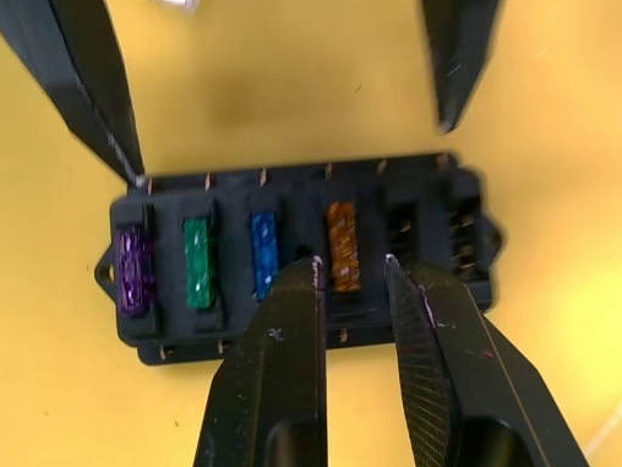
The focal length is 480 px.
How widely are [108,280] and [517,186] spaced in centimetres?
11.9

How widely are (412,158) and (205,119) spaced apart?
61mm

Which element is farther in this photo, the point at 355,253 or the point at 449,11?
the point at 355,253

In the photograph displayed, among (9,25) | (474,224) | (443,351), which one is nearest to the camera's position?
(443,351)

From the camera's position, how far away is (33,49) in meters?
0.087

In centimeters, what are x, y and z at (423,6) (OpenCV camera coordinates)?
(2.5, -5.1, 10.6)

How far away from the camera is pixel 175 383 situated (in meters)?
0.134

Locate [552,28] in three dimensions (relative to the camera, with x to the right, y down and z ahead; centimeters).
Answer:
(6.9, -5.9, 13.5)

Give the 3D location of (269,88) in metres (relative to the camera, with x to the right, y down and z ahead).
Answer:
(-0.012, -0.042, 0.140)

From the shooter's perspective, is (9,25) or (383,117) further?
(383,117)

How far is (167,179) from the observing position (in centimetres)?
12.7

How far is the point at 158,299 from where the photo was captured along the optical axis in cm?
12.4

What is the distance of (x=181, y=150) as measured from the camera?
139 millimetres

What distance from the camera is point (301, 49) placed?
141mm

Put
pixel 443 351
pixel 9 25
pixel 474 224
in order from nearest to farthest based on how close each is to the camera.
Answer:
pixel 443 351 < pixel 9 25 < pixel 474 224

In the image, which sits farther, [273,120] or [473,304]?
[273,120]

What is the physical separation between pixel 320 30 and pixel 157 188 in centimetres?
6.6

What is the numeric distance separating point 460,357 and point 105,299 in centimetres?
10.6

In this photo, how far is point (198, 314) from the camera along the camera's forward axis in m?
0.123

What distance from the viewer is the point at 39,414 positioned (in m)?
0.132

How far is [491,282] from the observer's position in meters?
0.123
